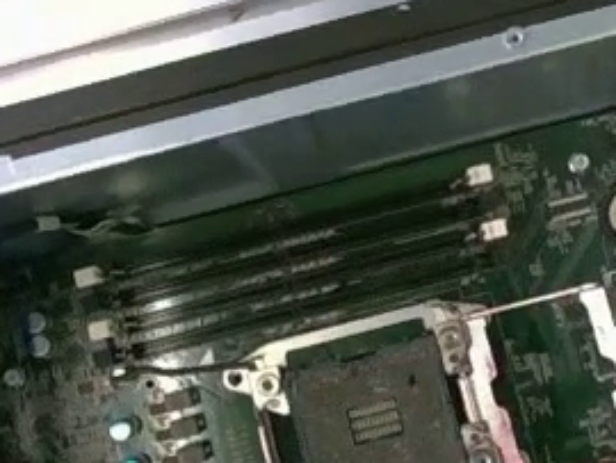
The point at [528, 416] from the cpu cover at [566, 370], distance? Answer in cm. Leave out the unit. 2.2
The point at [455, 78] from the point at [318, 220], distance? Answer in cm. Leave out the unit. 15.1
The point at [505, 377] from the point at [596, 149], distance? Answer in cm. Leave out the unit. 9.3
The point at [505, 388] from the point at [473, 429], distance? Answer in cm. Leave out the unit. 2.0
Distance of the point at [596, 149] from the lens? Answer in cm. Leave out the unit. 33.7
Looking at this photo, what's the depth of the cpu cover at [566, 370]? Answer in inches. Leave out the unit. 13.0
